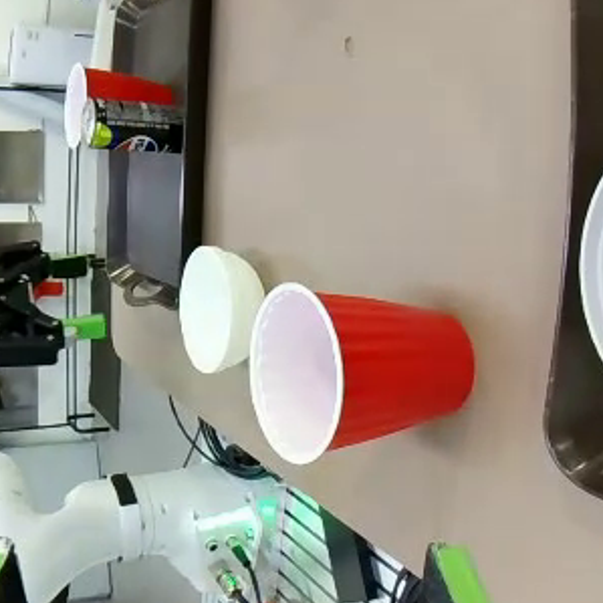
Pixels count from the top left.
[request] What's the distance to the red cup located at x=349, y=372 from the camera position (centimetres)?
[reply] 35.1 centimetres
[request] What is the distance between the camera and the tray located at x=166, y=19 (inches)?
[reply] 32.1 inches
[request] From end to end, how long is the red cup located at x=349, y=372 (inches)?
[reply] 5.0 inches
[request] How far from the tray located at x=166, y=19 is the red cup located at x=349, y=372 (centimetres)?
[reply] 63.2 centimetres
